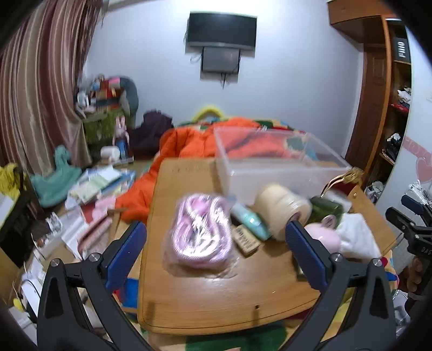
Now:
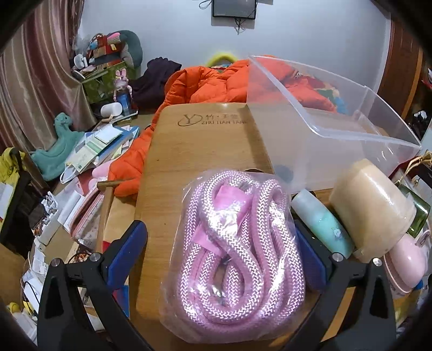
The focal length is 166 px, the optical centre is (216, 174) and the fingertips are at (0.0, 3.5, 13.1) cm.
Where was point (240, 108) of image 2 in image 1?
[211, 162]
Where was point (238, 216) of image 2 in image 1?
[202, 213]
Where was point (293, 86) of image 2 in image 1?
[255, 141]
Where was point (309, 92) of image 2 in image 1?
[269, 144]
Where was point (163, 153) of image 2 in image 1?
[163, 187]
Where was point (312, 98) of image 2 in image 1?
[267, 149]
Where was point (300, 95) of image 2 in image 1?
[257, 149]
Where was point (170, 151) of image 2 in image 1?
[167, 186]
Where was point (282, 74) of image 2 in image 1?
[243, 135]
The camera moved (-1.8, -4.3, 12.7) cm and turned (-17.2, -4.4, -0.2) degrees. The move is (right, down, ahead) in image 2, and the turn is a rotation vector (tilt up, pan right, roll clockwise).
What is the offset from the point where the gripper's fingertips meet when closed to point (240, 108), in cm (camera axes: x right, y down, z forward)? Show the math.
In image 1: (211, 162)
Lens distortion: too large to triangulate
Estimated depth: about 21.3 cm
Right of the camera: about 3.4 cm
Down from the camera: about -9.1 cm
From the fingertips = (right, down, depth) - fingertips = (3.4, -9.1, 21.3) - (0.0, 3.5, 13.1) = (3.4, -12.6, 8.2) cm
Is that point where the fingertips would close? no
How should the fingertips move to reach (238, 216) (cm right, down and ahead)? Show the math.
In image 1: (202, 213)
Lens distortion: small
With the camera's turn undone = (202, 213) rotated by (17.2, 4.4, 0.2) degrees = (215, 162)
Shift in y = 162 - 216 = -54 px
Pixels from centre = 162 - 174 = -12 px
Depth = (focal length * move down - pixels from centre * move ahead) / shift = (166 * (-4.3) - (-12) * 12.7) / (-54) = (-713.8 - (-152.4)) / (-54) = -561.4 / (-54) = 10.4 cm
Right of the camera = (x - centre x) * depth / focal length = (238 - 216) * 10.4 / 166 = 1.4 cm
Down from the camera = (y - centre y) * depth / focal length = (216 - 174) * 10.4 / 166 = 2.6 cm
From the fingertips = (right, down, depth) - fingertips = (1.4, 2.6, 10.4) - (0.0, 3.5, 13.1) = (1.4, -0.9, -2.7) cm
Is that point where the fingertips would close? maybe
